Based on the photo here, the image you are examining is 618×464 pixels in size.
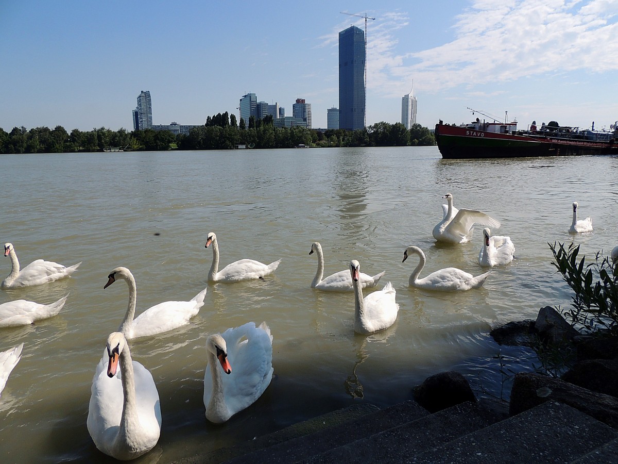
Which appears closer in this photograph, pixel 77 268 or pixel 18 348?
pixel 18 348

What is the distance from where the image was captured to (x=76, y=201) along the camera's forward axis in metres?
19.7

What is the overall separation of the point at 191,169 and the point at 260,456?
134 ft

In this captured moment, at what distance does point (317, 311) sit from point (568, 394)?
4.29 meters

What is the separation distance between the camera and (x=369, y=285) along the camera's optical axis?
7.96 m

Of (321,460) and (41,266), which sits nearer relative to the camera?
(321,460)

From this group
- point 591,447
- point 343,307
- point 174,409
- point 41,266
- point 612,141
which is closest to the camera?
point 591,447

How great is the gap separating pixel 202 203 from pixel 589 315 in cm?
1587

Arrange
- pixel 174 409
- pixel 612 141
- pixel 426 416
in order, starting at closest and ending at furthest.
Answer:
pixel 426 416 < pixel 174 409 < pixel 612 141

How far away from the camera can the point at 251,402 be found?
4.38 meters

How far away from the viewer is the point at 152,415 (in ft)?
12.7

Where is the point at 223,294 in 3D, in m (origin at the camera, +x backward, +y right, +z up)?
(-7.87, -1.57, -1.15)

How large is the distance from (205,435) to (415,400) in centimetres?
206

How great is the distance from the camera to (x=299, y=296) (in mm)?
7641

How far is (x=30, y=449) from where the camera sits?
3.90 meters

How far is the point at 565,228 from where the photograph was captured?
12.6 m

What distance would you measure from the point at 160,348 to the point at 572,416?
4779 millimetres

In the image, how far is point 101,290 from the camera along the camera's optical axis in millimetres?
8125

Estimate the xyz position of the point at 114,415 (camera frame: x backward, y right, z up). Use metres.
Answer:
(-3.82, -1.73, -1.63)

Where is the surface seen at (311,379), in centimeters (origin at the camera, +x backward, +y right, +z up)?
(-487, 3, -167)

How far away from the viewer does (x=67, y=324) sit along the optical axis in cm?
662

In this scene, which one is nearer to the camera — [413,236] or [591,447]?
[591,447]

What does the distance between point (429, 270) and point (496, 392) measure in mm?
4836
